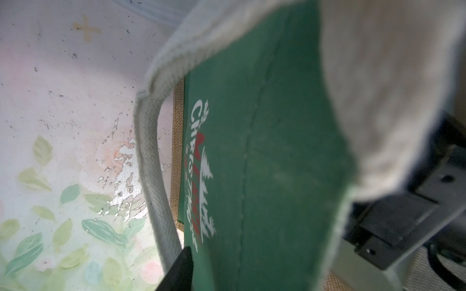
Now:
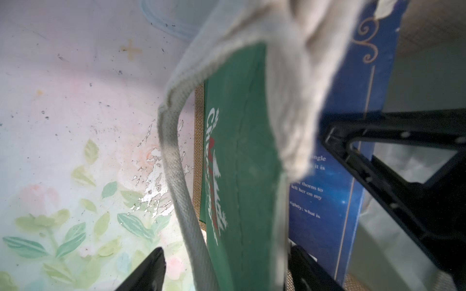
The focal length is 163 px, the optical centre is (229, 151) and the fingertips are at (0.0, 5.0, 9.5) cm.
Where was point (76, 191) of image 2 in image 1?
[26, 198]
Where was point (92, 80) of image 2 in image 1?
[37, 63]
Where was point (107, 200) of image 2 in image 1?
[68, 205]
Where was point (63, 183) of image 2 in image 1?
[8, 190]
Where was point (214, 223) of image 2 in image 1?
[195, 228]
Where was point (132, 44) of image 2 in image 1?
[88, 21]
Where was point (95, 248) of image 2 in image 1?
[57, 260]
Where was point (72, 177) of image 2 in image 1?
[19, 182]
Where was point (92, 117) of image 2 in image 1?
[41, 109]
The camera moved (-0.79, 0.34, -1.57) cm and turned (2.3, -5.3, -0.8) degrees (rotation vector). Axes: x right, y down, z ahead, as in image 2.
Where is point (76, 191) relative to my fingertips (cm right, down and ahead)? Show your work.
Same point in image 1: (26, 198)
Lens distortion: small
With the camera's turn undone = (26, 198) rotated by (-2.3, 5.3, 0.8) degrees = (58, 198)
Disparity in x = 58 - 76 = -18 px
Pixels from centre = 58 - 229 = -171 px
Depth = (focal length · move right - pixels from centre · move ahead) / disparity = (163 · (-0.79) - (-171) · (-1.57)) / (-18) = (-128.77 - 268.47) / (-18) = -397.24 / (-18) = 22.1 cm
Right of the camera ≈ -20.7 cm
Down from the camera ≈ 5.1 cm
From the fingertips = (right, down, depth) - fingertips = (-20.7, 5.1, 22.1) - (0.0, 5.0, 9.5) = (-20.7, 0.1, 12.6) cm
Between the fingers? no
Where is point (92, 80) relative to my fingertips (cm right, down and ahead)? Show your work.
Same point in image 1: (37, 63)
Lens distortion: small
With the camera's turn undone = (37, 63) rotated by (-2.3, 5.3, 0.8) degrees = (74, 77)
Disparity in x = 74 - 92 = -18 px
Pixels from centre = 74 - 229 = -155 px
Depth = (focal length · move right - pixels from centre · move ahead) / disparity = (163 · (-0.79) - (-155) · (-1.57)) / (-18) = (-128.77 - 243.35) / (-18) = -372.12 / (-18) = 20.7 cm
Right of the camera ≈ -17.4 cm
Down from the camera ≈ -8.5 cm
From the fingertips = (right, down, depth) - fingertips = (-17.4, -8.5, 20.7) - (0.0, 5.0, 9.5) = (-17.4, -13.5, 11.2) cm
Between the fingers? no
